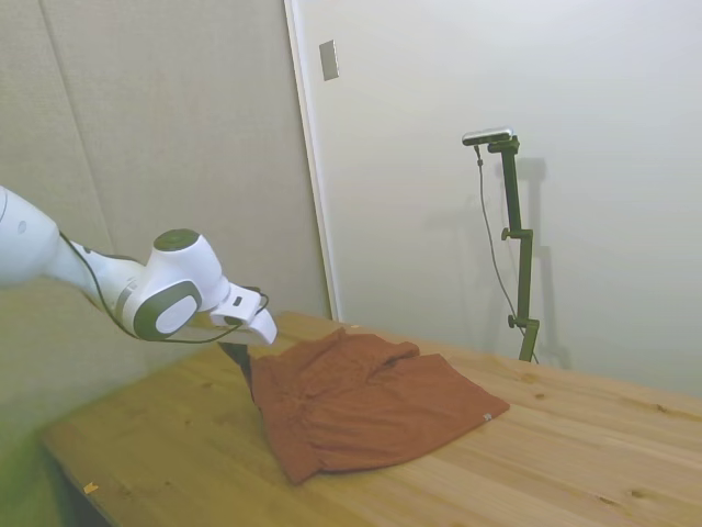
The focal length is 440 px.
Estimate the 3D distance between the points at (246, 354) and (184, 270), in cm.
28.0
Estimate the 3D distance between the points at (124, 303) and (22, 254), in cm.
18.8
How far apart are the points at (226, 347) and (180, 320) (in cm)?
20.5
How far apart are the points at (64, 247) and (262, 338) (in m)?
0.344
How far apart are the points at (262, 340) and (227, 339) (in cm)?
7.7
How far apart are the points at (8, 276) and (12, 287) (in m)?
0.029
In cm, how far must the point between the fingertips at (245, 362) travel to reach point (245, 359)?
3.0
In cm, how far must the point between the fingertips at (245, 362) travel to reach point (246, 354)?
3.6
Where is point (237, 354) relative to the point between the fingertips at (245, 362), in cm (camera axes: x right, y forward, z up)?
-0.5, -4.2, 2.7
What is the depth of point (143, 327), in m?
0.645
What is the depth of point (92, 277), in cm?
67.9
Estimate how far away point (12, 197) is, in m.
0.481
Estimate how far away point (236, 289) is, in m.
0.792
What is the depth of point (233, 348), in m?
0.866
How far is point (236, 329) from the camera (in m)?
0.808
